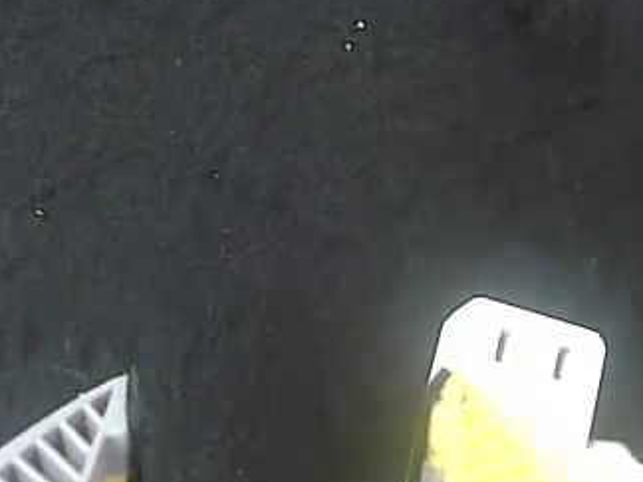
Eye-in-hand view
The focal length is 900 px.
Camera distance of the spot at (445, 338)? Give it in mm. ~188 millimetres
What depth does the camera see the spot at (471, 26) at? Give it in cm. ~24.1 centimetres
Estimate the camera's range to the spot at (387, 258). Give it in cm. ~21.2 centimetres
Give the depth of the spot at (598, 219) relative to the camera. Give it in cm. ~22.3 centimetres
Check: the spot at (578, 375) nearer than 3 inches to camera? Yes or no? no
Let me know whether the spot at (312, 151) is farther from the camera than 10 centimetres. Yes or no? yes
